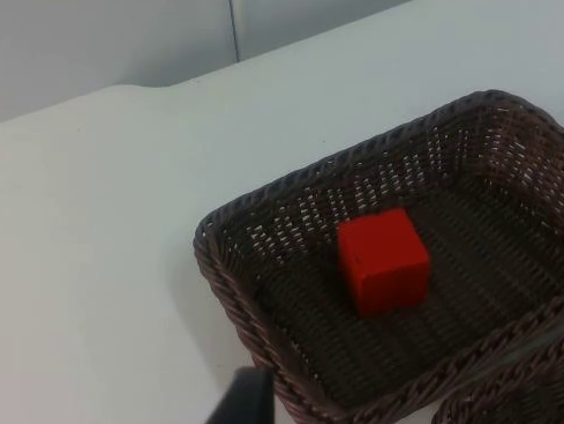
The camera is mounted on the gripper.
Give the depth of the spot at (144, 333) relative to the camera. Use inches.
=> 20.5 in
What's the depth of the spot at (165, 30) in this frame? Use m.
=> 0.692 m
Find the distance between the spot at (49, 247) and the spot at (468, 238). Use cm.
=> 33.4 cm
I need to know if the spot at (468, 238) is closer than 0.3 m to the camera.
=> no
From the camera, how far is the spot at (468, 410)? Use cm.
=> 40.7 cm
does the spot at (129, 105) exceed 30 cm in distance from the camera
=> yes
